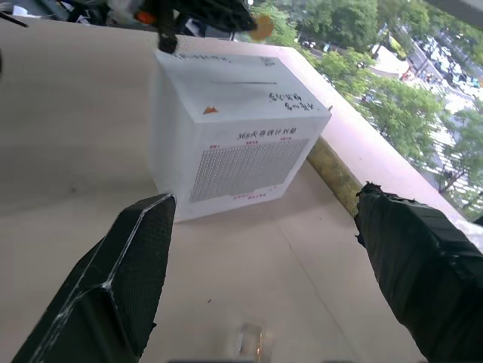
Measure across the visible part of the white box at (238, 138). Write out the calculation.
Actual size ≈ 18.7 cm
Edge pixels: (235, 207), (243, 55)
Apparent size = sqrt((243 - 235)^2 + (207 - 55)^2) = 152 px
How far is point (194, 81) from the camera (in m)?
0.290
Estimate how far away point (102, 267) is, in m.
0.062
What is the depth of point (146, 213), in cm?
7.9
